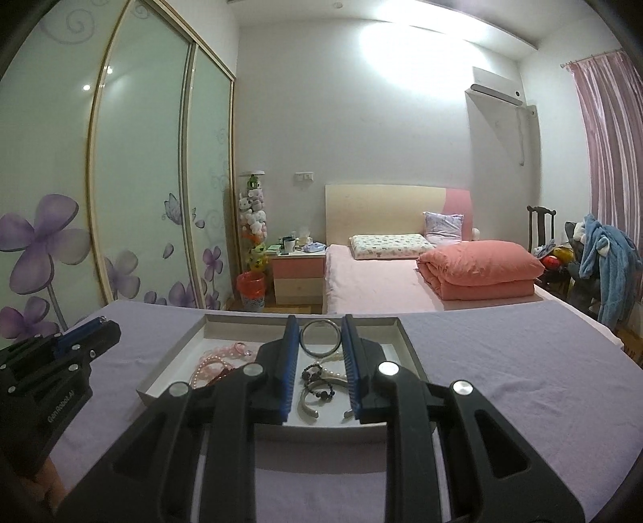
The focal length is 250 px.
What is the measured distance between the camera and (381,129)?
6.698 ft

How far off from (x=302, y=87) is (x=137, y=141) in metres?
1.70

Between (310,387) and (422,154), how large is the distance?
7.831 feet

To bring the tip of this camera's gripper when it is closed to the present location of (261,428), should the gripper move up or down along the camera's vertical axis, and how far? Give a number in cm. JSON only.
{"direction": "down", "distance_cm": 11.5}

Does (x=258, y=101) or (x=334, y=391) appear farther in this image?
(x=258, y=101)

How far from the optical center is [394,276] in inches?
59.67

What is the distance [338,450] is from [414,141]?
8.074 feet

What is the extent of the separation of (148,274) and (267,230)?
1.36m

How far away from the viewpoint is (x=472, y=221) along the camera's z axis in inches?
83.93

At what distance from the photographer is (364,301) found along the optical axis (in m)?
1.20

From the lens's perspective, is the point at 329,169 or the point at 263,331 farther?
the point at 329,169

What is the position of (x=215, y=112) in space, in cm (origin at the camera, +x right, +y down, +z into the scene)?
(-89.1, -127.0, 167.6)

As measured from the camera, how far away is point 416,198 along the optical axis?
213.1cm

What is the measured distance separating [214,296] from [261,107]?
181.0 cm

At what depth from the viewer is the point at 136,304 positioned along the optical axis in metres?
0.49

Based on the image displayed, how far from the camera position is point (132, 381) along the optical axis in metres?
0.24

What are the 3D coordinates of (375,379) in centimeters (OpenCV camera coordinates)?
(1.9, 3.9, 7.6)

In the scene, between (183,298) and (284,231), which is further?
(284,231)

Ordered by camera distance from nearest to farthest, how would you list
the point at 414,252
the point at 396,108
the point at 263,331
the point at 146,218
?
1. the point at 263,331
2. the point at 146,218
3. the point at 414,252
4. the point at 396,108

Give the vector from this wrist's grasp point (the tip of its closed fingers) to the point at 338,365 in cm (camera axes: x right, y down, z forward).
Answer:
(2.4, 10.3, 18.5)

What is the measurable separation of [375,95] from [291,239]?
162.6 cm

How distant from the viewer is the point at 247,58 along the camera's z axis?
185.2 centimetres

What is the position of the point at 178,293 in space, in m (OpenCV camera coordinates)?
(-0.897, 0.191, 1.375)

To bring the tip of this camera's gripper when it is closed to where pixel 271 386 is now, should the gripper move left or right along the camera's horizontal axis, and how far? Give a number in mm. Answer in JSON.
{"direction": "left", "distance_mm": 18}

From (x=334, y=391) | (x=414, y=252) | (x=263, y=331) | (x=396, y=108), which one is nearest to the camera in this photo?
(x=334, y=391)

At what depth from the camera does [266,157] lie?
2.15 meters

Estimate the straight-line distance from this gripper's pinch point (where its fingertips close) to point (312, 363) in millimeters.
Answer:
218
